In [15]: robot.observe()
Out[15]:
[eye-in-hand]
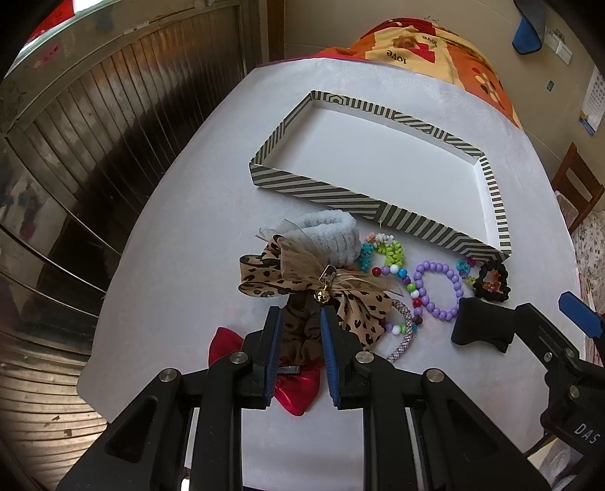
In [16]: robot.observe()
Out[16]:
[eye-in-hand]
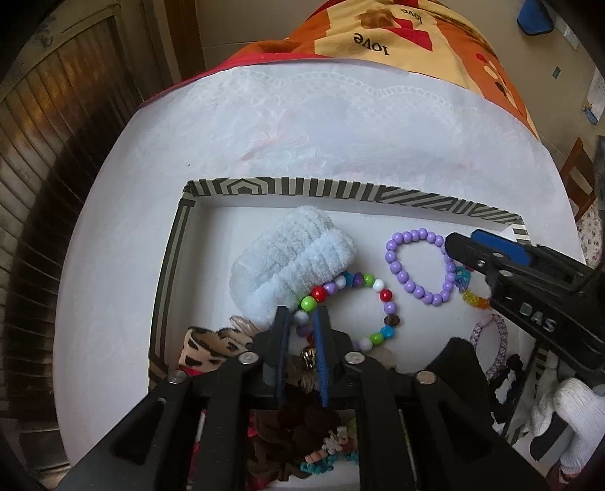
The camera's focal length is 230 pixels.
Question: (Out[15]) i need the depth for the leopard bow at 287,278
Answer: 170 millimeters

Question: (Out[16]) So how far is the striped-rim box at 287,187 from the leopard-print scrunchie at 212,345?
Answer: 117 millimeters

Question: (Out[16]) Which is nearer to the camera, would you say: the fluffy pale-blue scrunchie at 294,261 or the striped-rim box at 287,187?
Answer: The fluffy pale-blue scrunchie

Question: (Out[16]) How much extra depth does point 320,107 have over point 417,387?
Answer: 145 millimeters

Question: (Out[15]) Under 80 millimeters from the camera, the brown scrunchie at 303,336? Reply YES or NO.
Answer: NO

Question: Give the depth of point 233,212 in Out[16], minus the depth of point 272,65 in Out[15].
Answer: -228 millimeters

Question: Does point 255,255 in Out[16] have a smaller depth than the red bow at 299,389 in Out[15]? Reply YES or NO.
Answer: YES

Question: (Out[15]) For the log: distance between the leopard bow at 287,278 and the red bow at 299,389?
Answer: 96 millimeters

